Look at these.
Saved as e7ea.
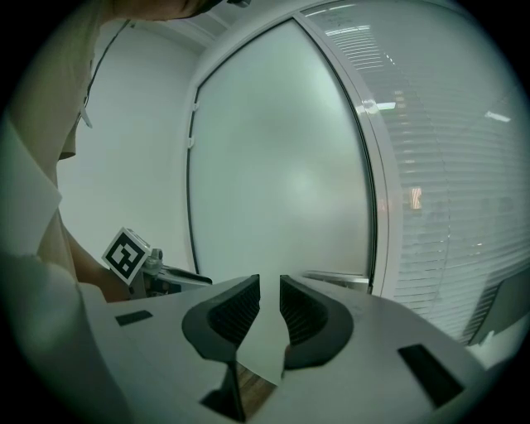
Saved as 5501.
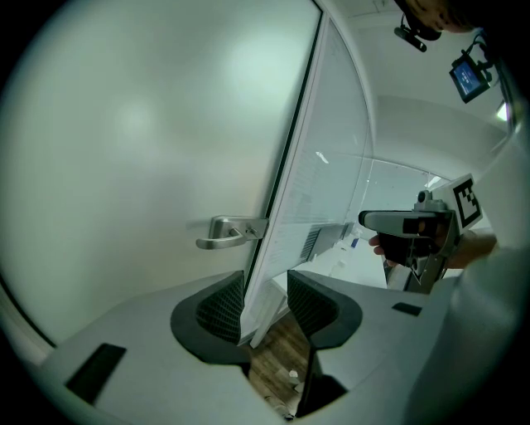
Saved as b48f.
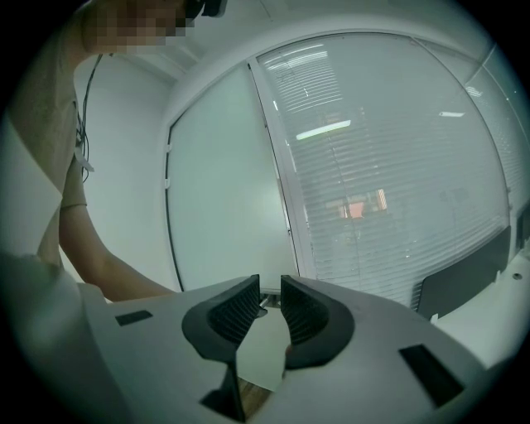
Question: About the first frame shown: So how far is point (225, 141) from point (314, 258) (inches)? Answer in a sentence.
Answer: The direct distance between point (225, 141) and point (314, 258) works out to 23 inches.

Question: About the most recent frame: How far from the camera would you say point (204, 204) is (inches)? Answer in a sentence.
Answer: The estimated depth of point (204, 204) from the camera is 24 inches.

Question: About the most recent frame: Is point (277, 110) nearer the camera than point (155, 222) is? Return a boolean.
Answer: True

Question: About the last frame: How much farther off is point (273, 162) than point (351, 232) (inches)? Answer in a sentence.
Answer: The depth of point (273, 162) exceeds that of point (351, 232) by 4 inches.

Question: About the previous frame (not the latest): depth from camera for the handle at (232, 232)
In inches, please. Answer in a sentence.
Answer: The estimated depth of the handle at (232, 232) from the camera is 13 inches.

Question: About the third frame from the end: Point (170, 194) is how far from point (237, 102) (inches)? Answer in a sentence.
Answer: The vector from point (237, 102) to point (170, 194) has a length of 25 inches.

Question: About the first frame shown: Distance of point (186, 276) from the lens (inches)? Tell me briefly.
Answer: Point (186, 276) has a depth from the camera of 9 inches.

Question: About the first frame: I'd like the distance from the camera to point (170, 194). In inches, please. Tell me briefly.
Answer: Point (170, 194) sits 25 inches from the camera.

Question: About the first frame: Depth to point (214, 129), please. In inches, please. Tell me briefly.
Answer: The depth of point (214, 129) is 22 inches.

